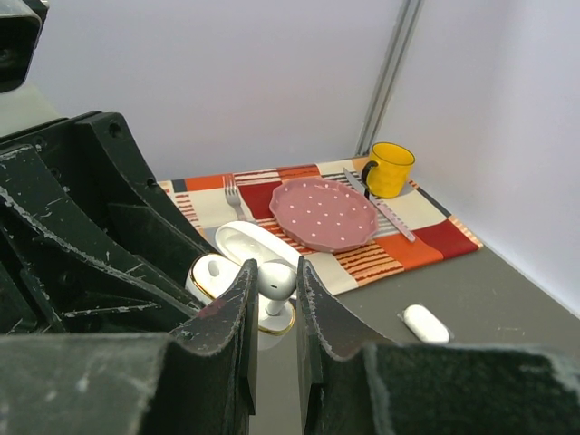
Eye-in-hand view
### Which would the camera see as farther away: the spot at pixel [85, 314] or the spot at pixel [347, 238]? Format: JSON
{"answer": "spot at pixel [347, 238]"}

### Camera-wise, the spot at pixel [102, 243] or the spot at pixel [293, 214], which is closer? Format: JSON
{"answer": "spot at pixel [102, 243]"}

### So how far away from us is the spot at pixel [217, 91] in this picture in mm? Format: JSON
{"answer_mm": 619}

### depth of the spot at pixel [481, 266]
Answer in mm. Format: JSON
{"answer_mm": 625}

### What is the direct line distance between the spot at pixel [217, 91] and the spot at pixel [481, 266] in mm? Format: JSON
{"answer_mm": 559}

### Between the spot at pixel [85, 314] and the spot at pixel [102, 243], how far is it in mm? Format: JSON
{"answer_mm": 37}

